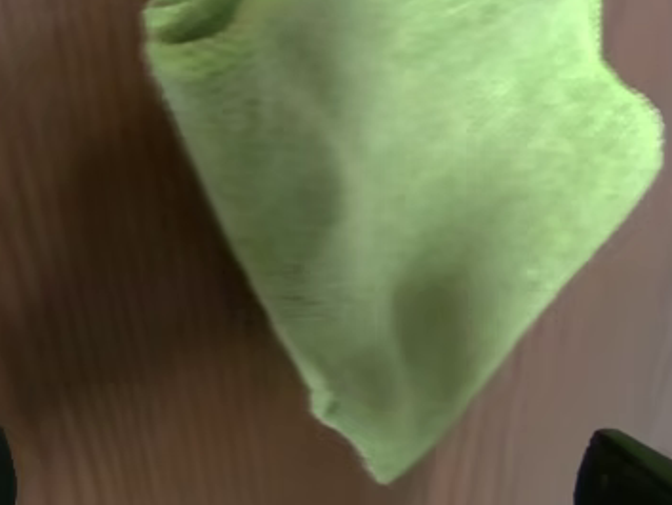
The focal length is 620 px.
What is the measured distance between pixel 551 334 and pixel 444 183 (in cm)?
15.1

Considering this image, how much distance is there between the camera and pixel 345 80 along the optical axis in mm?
152

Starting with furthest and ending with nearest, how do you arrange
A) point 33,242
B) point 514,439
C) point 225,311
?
point 514,439 → point 225,311 → point 33,242

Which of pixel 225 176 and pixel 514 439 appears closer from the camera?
pixel 225 176

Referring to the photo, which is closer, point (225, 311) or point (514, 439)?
point (225, 311)

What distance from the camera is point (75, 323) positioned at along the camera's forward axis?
0.142 m

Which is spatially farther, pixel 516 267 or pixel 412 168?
pixel 516 267

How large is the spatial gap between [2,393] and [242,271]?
0.065 meters

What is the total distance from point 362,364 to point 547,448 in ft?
0.716

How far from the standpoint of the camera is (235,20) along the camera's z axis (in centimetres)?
13.5

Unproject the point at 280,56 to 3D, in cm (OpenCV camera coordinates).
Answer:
(-1.3, -4.5, 14.0)

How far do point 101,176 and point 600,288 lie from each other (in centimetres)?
26.2

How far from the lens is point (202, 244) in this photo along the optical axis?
15.7 centimetres

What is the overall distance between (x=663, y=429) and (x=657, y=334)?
0.125 metres

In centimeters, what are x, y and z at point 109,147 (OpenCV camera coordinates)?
(-5.0, -2.3, 13.2)

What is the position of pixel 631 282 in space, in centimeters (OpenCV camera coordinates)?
(15.5, 1.6, 33.8)

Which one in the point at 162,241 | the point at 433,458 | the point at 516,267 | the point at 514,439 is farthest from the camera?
the point at 514,439

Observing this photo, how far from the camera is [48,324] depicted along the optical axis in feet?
0.453

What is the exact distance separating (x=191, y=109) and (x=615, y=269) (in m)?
0.255

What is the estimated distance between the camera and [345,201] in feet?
0.530

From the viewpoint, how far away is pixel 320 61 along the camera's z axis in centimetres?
14.6

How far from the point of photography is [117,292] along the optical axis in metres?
0.146

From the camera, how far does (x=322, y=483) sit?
229mm
